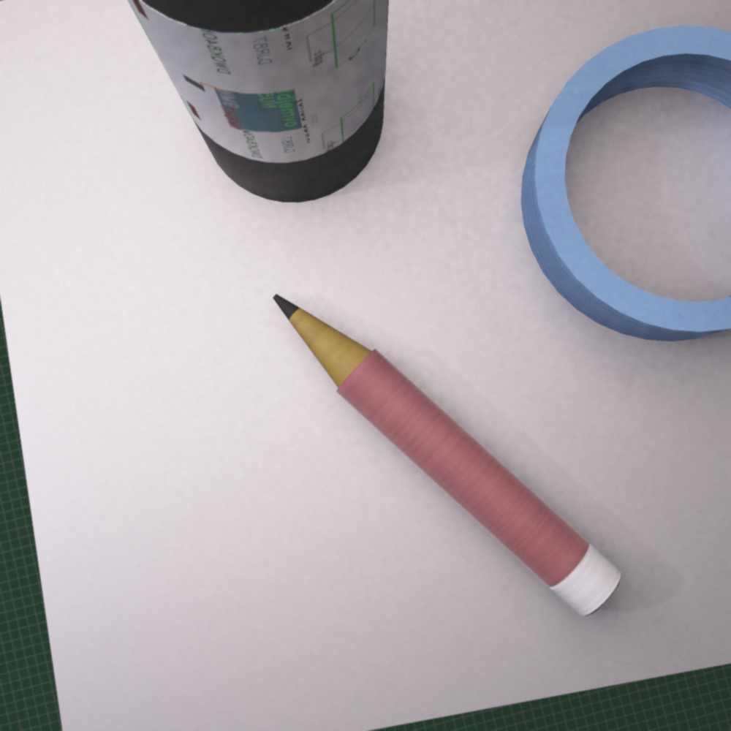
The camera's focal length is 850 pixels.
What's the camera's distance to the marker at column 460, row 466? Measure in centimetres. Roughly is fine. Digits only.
25
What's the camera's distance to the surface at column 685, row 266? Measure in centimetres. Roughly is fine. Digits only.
27
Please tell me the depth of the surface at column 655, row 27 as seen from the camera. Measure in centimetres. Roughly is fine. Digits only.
28
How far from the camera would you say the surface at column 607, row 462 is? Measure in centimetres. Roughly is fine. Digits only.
27
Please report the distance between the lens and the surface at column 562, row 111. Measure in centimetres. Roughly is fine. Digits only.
25
